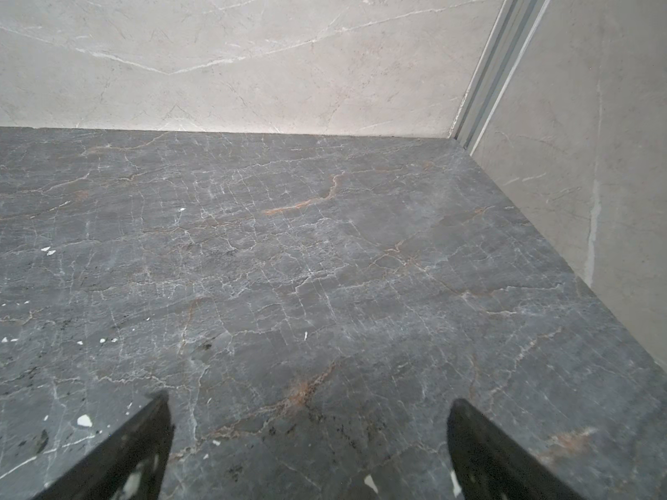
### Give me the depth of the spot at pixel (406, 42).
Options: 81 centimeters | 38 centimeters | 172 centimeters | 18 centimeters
38 centimeters

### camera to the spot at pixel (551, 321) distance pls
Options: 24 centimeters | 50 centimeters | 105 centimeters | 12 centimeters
24 centimeters

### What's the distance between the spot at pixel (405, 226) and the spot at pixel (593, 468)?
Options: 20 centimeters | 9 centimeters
20 centimeters

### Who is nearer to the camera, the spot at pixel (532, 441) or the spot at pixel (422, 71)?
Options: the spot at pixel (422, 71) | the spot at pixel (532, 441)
the spot at pixel (532, 441)

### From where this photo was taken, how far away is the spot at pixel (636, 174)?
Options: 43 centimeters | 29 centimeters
29 centimeters

